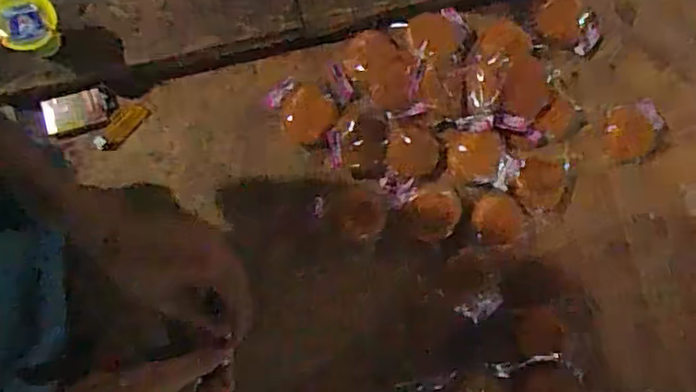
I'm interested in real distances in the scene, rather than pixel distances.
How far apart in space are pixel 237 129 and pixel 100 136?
19.0 cm

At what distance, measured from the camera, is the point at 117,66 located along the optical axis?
0.855 m

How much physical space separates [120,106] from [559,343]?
710mm

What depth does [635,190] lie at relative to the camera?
0.941 meters

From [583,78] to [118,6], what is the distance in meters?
0.680

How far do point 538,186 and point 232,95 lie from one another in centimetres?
46.6

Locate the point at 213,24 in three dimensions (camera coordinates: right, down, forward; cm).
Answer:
(-18.8, -23.9, 85.4)

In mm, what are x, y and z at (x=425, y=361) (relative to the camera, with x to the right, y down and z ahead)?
(111, 236, 874)

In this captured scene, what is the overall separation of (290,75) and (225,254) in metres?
0.276

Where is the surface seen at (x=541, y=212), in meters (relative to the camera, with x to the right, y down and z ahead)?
(0.285, 0.024, 0.901)

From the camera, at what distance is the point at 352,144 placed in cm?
87.0

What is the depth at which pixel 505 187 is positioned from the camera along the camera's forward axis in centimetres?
89.2

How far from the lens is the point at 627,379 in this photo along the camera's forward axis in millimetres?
896

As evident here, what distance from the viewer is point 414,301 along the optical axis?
88.7 cm

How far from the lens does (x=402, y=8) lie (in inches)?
35.55

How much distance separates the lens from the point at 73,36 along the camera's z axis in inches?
32.62

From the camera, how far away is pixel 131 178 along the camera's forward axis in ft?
2.851

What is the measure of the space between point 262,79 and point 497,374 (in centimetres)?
53.8
